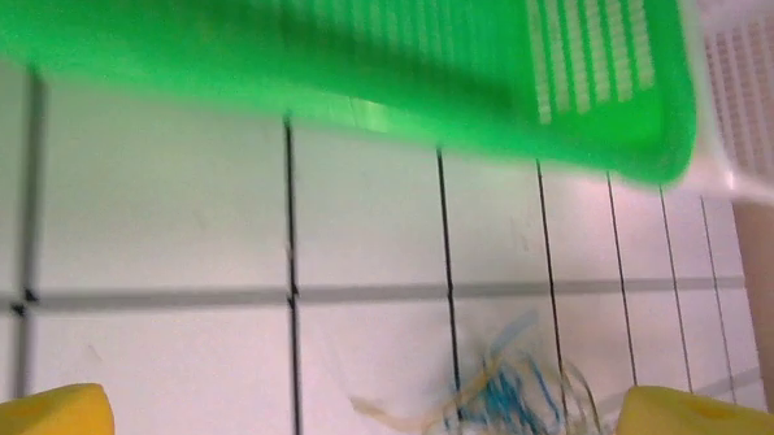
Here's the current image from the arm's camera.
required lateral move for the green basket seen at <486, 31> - Right
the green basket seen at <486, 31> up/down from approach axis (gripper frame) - Up 4cm
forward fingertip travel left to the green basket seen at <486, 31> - 29cm
